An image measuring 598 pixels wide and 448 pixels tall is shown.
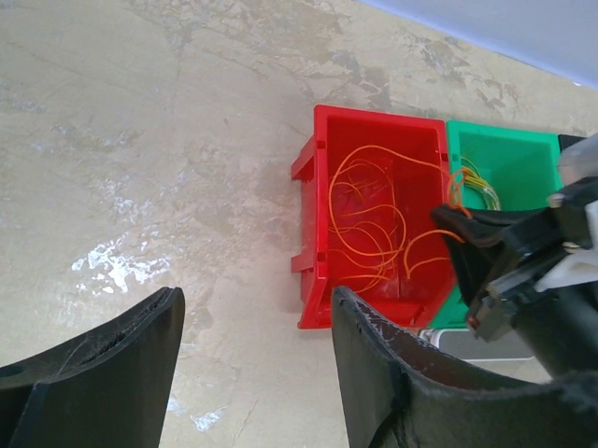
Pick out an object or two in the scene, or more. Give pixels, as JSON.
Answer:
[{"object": "red bin", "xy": [309, 243]}]

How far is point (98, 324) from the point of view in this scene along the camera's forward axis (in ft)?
1.051

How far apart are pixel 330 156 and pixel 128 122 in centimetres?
18.9

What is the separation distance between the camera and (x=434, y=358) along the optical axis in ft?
0.271

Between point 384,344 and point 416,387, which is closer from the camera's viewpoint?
point 416,387

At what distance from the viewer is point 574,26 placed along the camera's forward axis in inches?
18.25

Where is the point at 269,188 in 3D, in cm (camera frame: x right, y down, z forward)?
(-2.9, -3.4, 38.4)

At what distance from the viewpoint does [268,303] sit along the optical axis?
1.192 feet

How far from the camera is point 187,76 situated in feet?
1.255

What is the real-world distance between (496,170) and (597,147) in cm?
31.5

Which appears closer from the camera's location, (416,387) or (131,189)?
(416,387)

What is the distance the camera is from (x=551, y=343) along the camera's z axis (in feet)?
0.667

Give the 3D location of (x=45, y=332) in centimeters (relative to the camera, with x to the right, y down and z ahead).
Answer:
(-20.3, 8.7, 30.8)

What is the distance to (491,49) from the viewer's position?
0.501 metres

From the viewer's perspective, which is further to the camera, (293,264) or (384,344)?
(293,264)

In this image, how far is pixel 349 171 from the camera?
16.00 inches

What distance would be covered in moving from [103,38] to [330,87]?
0.226 m

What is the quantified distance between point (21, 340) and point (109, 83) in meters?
0.233
